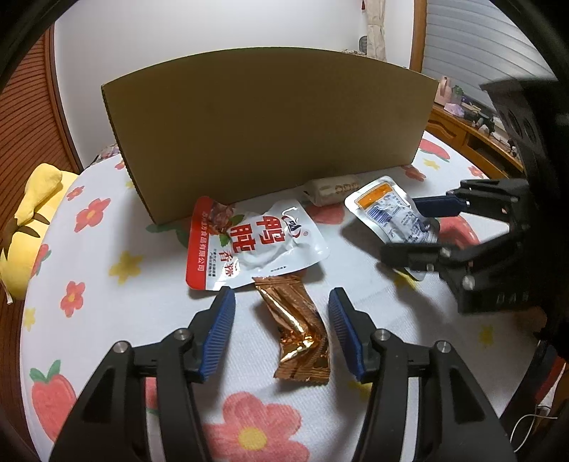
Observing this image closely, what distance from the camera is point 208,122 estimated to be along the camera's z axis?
0.389 feet

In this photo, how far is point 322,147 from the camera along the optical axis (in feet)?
0.559

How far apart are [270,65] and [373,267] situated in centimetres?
14.9

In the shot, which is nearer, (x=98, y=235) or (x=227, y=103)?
(x=227, y=103)

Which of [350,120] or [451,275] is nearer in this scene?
[451,275]

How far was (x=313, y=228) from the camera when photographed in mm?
145

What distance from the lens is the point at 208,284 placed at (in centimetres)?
12.5

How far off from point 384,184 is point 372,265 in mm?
69

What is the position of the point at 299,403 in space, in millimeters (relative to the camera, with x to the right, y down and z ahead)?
(8, 84, 86)

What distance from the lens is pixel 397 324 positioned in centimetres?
11.4

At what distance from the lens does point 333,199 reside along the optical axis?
0.177 m

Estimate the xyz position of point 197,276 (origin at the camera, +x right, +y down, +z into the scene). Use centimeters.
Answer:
(-5.1, 2.4, 12.3)

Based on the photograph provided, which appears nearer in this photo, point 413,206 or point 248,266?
point 248,266

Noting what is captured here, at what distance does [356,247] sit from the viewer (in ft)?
0.502

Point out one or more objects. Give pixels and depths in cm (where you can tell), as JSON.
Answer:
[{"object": "small beige packet", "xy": [331, 188], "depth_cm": 17.7}, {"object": "cardboard box", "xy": [270, 132], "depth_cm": 14.2}, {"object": "flowered tablecloth", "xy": [107, 284], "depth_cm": 12.2}, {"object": "copper foil snack", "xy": [299, 327], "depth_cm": 9.9}, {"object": "yellow plush toy", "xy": [28, 213]}]

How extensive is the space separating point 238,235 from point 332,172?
114 millimetres

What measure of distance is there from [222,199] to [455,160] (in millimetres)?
382

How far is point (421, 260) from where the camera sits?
110 mm
